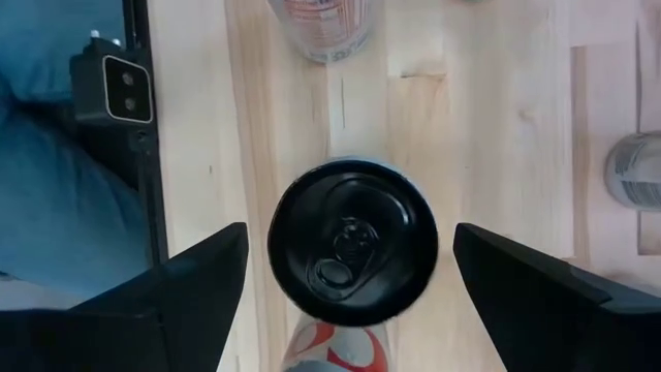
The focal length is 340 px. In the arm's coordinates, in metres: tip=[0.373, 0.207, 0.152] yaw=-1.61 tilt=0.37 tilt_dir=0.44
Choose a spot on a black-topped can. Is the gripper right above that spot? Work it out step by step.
Black-topped can: pixel (353, 239)
Going straight down, the gripper lands at: (361, 239)
Offset right in the image ~ -0.003 m
Offset up in the image ~ 0.000 m
Image right, in the arm's axes = (cos(yaw), sin(yaw)) = (cos(-1.61), sin(-1.61)) = (-0.039, -0.999)
Image up, in the arm's axes = (-sin(yaw), cos(yaw)) = (0.999, -0.039)
Move = offset right * image right + offset up * image up = -0.003 * (-0.039, -0.999) + 0.000 * (0.999, -0.039) = (0.000, 0.003) m
Goal = tip + move = (0.373, 0.207) + (0.000, 0.003) = (0.373, 0.210) m
Distance to move = sqrt(0.000**2 + 0.003**2) = 0.003 m
Lined up (within 0.02 m)? 0.003 < 0.02, so yes
